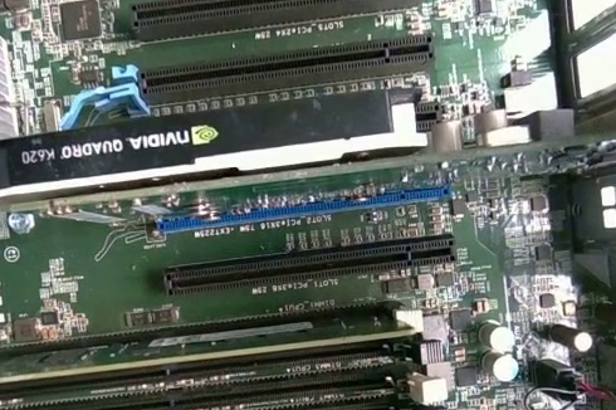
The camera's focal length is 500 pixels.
I'm curious how wide the chip near [79, 15] is.

1.2 centimeters

Compute the depth of the chip near [79, 15] in camera coordinates.

16.1 centimeters

